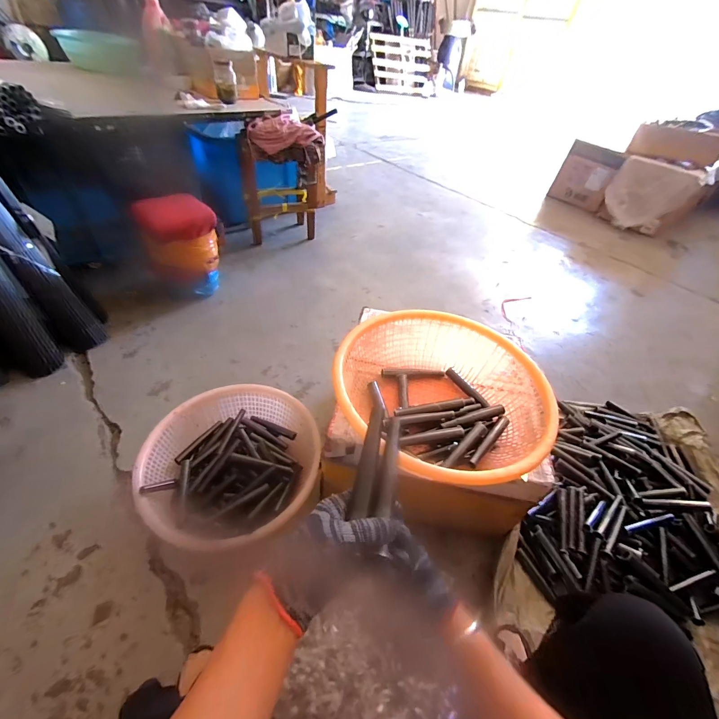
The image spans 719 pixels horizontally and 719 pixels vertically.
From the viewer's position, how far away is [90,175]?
1.269m

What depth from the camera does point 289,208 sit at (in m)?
1.645

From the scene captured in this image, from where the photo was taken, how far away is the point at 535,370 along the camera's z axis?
0.656m

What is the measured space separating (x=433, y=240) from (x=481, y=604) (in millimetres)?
1770

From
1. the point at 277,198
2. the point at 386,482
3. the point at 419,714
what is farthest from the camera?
the point at 277,198

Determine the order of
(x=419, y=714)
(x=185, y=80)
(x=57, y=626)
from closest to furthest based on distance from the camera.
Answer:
1. (x=419, y=714)
2. (x=57, y=626)
3. (x=185, y=80)

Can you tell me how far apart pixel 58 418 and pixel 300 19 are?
1.950m

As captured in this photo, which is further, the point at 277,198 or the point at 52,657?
the point at 277,198

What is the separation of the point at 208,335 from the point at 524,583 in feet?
3.923

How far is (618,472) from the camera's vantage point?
2.990ft

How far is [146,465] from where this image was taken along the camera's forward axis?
75.1 centimetres

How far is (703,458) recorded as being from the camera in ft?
3.304

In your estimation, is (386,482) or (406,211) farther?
(406,211)

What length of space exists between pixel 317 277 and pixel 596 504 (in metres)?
1.289

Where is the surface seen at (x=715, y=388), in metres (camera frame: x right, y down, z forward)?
(1.333, 0.108, 1.245)

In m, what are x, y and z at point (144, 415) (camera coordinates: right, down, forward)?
(-0.627, 0.163, 0.968)

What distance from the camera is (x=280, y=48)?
1.717 meters

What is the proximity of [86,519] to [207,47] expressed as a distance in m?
1.701

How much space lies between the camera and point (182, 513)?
0.713 metres

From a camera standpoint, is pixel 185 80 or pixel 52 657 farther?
pixel 185 80

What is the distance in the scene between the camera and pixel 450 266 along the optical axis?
5.741 ft

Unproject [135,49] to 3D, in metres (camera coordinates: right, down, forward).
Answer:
(-1.172, -1.624, 1.743)

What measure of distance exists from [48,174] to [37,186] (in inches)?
2.19
